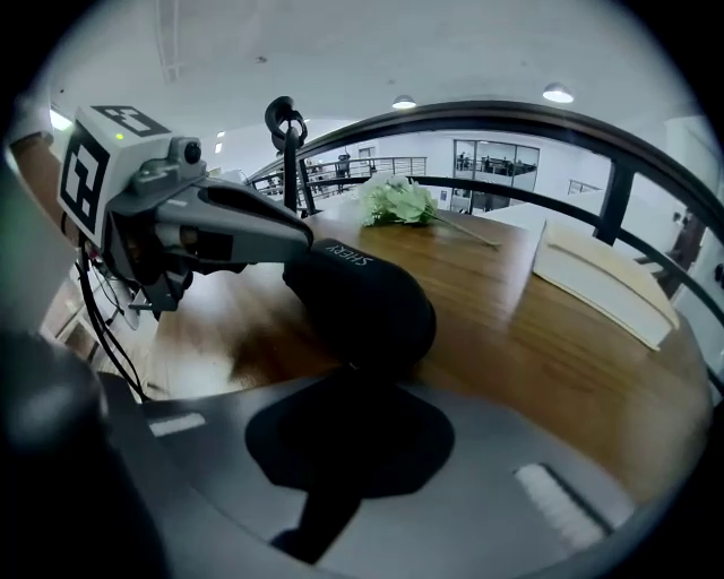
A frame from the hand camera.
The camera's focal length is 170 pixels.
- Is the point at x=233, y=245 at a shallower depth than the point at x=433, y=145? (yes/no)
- yes
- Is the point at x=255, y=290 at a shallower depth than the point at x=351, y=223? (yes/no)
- yes
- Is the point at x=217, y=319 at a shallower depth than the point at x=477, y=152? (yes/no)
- yes
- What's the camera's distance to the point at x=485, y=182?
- ~37.4 centimeters
